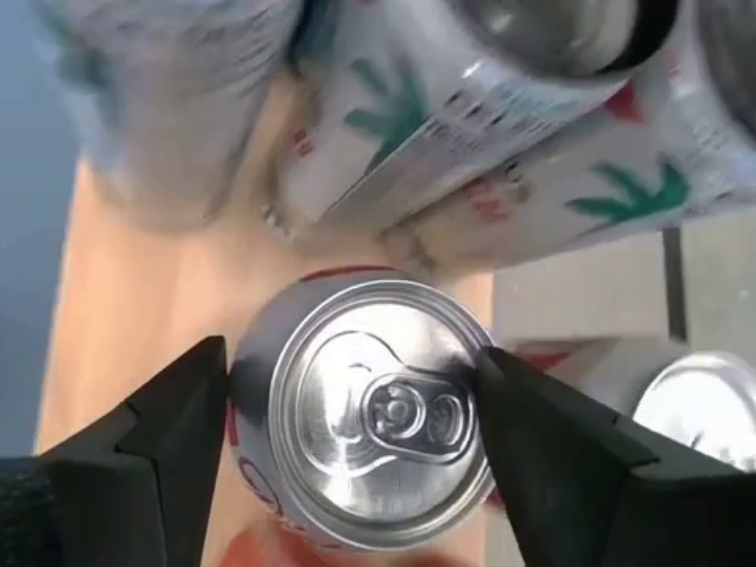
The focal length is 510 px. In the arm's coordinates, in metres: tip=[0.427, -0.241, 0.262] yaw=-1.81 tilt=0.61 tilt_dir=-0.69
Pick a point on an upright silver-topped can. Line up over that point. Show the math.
Upright silver-topped can: at (381, 413)
Going straight down, the gripper lands at: (357, 373)
Offset right in the picture: about 0.001 m
Offset up in the picture: about -0.008 m
Picture right, in the arm's axes = (cos(yaw), sin(yaw)) = (cos(-1.81), sin(-1.81)) = (-0.237, -0.972)
Picture up, in the arm's axes = (-sin(yaw), cos(yaw)) = (0.972, -0.237)
Move = offset right * picture right + offset up * picture up = 0.001 * (-0.237, -0.972) + (-0.008) * (0.972, -0.237) = (-0.008, 0.001) m
Target = tip + move = (0.427, -0.241) + (-0.008, 0.001) = (0.419, -0.240) m
Distance to move = sqrt((-0.008)^2 + 0.001^2) = 0.008 m
Lined up before the move (within 0.02 m)? 0.008 < 0.02, so yes
